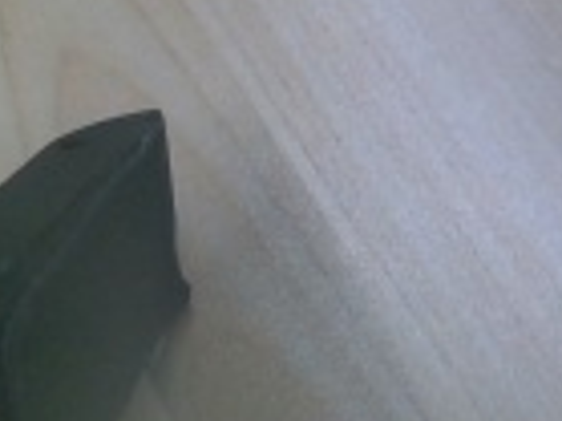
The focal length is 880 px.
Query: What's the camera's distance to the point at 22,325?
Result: I'd estimate 6.7 centimetres.
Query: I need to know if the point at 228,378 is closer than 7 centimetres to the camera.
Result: no
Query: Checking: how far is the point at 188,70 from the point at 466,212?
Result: roughly 4.2 centimetres
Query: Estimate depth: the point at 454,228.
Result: 10.4 centimetres, roughly.
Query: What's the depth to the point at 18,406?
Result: It's about 6.7 centimetres away.
